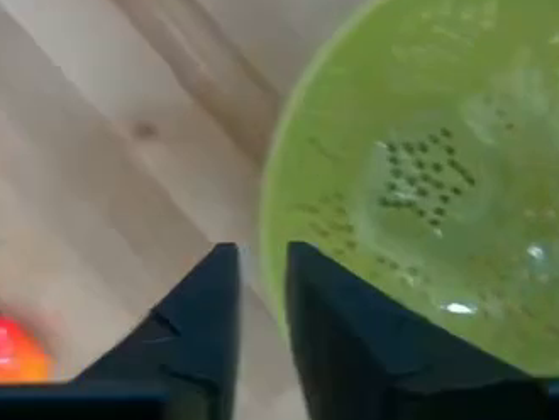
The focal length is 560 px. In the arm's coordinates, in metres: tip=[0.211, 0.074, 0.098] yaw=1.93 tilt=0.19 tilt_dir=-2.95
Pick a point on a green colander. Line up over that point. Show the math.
Green colander: pixel (531, 166)
Spot straight below the gripper: (238, 179)
Offset right in the picture ≈ 0.107 m
Offset up in the picture ≈ 0.007 m
Picture right, in the arm's axes = (cos(yaw), sin(yaw)) = (cos(1.93), sin(1.93)) = (-0.352, 0.936)
Picture up, in the arm's axes = (-sin(yaw), cos(yaw)) = (-0.936, -0.352)
Move = offset right × picture right + offset up × picture up = 0.107 × (-0.352, 0.936) + 0.007 × (-0.936, -0.352) = (-0.044, 0.098) m
Target = tip + move = (0.211, 0.074) + (-0.044, 0.098) = (0.167, 0.172) m
Distance to move = √((-0.044)² + 0.098²) = 0.107 m
Lined up before the move (within 0.02 m)? 0.107 ≥ 0.02, so no
